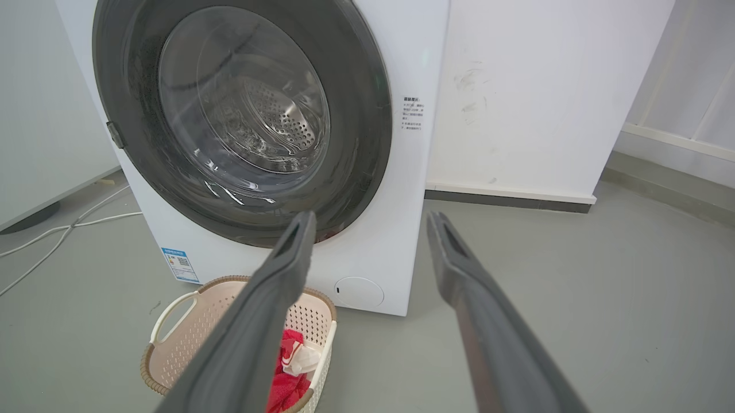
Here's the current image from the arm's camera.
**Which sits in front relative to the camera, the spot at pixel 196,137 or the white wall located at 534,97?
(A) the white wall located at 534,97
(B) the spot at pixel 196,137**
(B) the spot at pixel 196,137

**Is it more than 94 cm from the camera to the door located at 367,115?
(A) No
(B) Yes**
(A) No

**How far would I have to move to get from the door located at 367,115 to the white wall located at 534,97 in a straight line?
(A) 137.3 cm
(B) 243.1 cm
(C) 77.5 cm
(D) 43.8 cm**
(C) 77.5 cm

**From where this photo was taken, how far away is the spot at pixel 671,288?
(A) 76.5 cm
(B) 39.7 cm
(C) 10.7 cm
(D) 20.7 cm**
(A) 76.5 cm

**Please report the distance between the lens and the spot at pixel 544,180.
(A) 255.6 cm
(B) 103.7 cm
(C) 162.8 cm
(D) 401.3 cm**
(B) 103.7 cm

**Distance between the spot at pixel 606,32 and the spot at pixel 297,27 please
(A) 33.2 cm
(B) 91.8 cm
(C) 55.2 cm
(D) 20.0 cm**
(B) 91.8 cm

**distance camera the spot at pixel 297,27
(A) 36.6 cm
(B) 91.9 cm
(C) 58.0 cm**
(A) 36.6 cm

